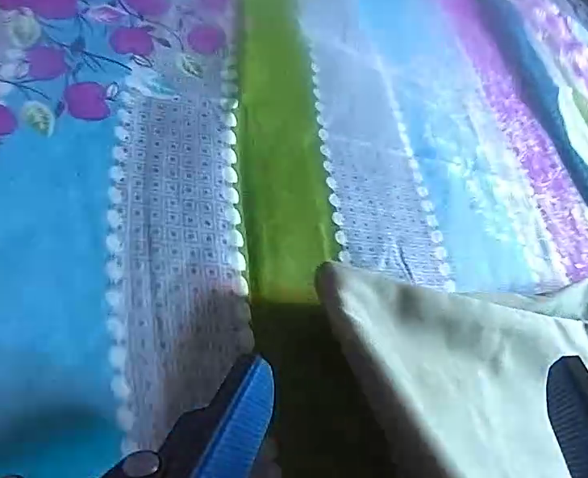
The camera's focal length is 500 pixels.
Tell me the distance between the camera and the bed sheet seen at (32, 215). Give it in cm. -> I'd estimate 13.7cm.
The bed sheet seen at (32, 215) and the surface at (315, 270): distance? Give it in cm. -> roughly 10.3cm
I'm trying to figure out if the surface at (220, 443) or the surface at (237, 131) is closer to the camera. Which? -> The surface at (220, 443) is closest.
